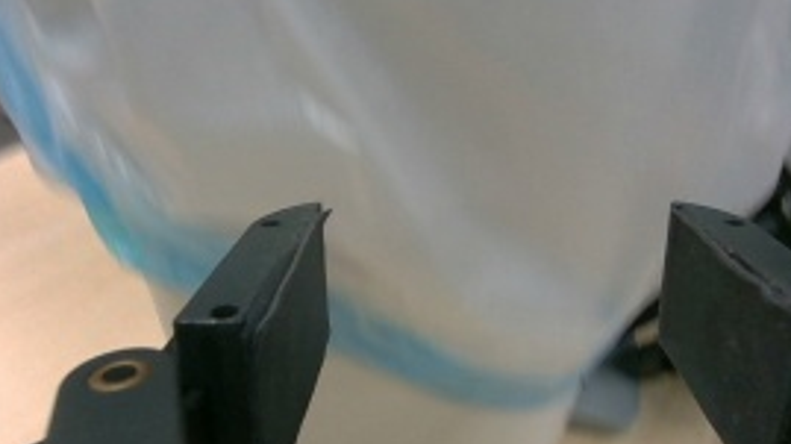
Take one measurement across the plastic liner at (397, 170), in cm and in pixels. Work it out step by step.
Real span ≈ 20.9 cm
Edges: (42, 170), (777, 170)
Span in pixels = 777 − 42 = 735 px
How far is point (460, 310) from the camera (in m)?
0.173
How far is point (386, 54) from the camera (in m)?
0.137
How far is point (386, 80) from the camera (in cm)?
14.0
